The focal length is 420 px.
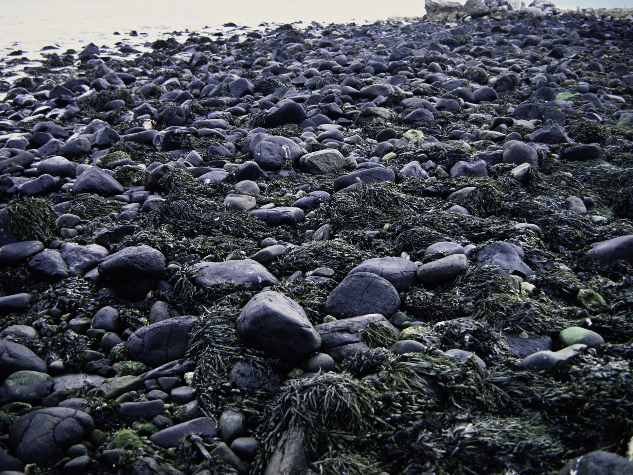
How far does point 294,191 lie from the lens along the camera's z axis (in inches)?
212

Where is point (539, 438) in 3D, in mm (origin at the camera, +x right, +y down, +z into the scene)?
(1040, 940, 2021)

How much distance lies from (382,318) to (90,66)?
557 inches

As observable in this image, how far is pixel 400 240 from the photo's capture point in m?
4.05

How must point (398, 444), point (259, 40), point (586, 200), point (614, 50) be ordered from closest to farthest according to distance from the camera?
point (398, 444) < point (586, 200) < point (614, 50) < point (259, 40)

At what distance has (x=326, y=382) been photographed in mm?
2365

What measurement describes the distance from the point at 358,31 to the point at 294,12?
443 inches

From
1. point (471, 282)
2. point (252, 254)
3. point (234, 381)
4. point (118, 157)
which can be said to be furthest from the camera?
point (118, 157)

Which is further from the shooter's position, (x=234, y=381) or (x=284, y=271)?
(x=284, y=271)

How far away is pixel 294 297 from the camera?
130 inches

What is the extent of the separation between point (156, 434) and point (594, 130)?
288 inches

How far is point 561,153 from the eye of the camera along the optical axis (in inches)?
242

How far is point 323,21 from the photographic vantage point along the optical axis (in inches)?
925

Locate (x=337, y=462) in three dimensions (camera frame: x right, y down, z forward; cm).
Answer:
(10, 106, 201)

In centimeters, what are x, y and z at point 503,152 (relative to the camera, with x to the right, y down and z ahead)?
(250, -113, 577)

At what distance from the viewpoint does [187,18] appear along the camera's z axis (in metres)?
23.7

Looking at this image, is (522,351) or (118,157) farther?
(118,157)

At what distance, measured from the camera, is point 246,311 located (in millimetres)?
2808

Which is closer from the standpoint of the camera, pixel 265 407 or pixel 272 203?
pixel 265 407

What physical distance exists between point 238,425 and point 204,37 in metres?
18.4

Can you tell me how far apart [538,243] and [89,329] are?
3.87 meters

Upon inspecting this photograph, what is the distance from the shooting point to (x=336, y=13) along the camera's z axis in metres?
27.5

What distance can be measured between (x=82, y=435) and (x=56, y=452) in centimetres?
14
